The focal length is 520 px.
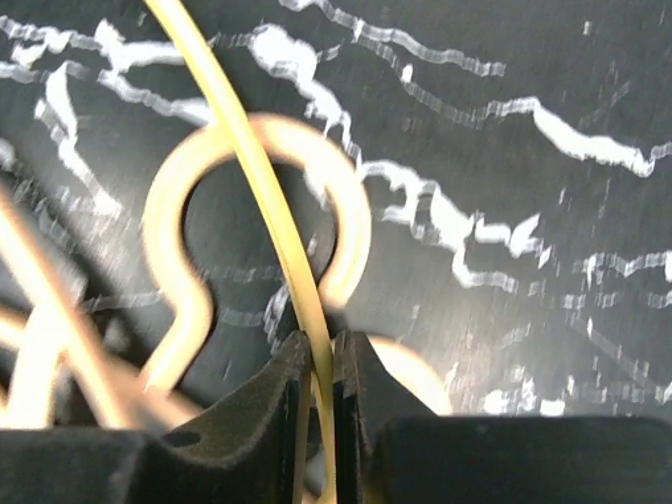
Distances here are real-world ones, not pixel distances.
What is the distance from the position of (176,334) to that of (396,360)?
69 millimetres

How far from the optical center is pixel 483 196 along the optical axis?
0.169 meters

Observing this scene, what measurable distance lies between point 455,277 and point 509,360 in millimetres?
35

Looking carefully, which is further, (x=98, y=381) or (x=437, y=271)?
(x=437, y=271)

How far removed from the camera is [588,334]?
17.7cm

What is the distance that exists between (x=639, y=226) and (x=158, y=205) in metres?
0.159

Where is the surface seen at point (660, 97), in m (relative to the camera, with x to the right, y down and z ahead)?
(0.112, -0.053, 0.176)

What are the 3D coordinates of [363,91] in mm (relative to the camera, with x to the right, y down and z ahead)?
(8, -49, 162)

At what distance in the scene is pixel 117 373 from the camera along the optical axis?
0.149m

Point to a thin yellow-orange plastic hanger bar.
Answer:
(240, 143)

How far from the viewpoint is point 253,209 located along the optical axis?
15.9 cm

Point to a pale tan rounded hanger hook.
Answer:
(160,203)

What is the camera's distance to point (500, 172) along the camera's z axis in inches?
6.68

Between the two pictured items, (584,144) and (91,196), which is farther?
(584,144)

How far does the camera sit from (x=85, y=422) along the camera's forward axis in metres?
0.152

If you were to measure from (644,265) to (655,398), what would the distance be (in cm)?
5.0

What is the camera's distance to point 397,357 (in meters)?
0.168

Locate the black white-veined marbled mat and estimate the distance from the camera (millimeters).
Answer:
[565, 65], 171 millimeters

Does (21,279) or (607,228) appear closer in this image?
(21,279)

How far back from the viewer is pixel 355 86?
6.37 inches
